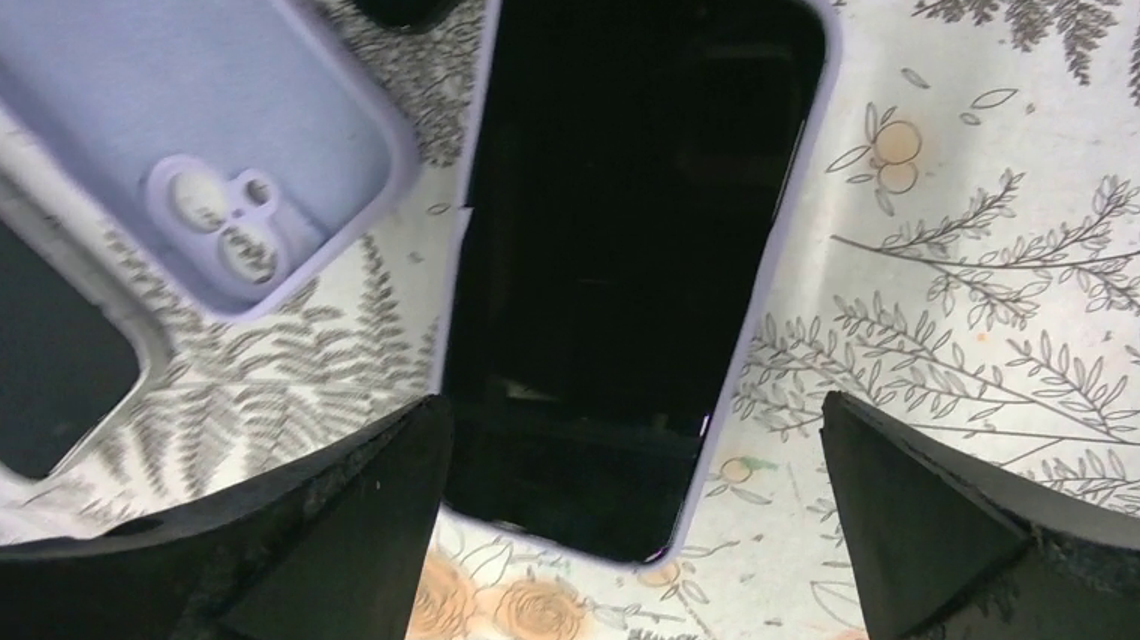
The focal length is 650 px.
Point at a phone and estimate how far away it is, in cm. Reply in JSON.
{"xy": [661, 63], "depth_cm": 13.7}
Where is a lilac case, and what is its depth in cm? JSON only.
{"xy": [200, 105], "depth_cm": 15.8}
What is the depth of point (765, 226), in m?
0.146
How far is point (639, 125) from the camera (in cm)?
14.1
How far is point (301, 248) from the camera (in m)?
0.170
